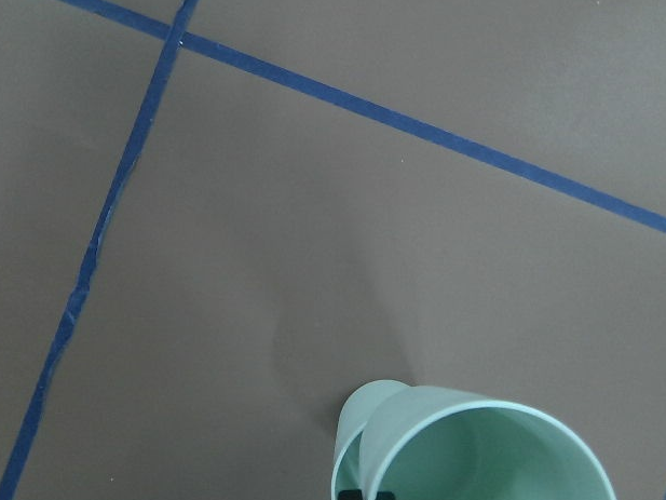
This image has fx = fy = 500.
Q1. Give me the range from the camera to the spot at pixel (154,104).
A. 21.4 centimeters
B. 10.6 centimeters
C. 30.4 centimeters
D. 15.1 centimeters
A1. C

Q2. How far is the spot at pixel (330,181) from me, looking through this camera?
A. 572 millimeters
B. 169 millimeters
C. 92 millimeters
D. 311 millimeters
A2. D

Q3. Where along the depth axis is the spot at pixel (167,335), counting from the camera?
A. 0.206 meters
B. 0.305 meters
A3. B

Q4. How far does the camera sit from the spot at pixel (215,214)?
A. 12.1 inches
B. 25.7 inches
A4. A

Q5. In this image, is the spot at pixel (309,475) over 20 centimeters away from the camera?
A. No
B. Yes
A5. B

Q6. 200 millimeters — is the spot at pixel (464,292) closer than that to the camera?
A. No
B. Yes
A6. A

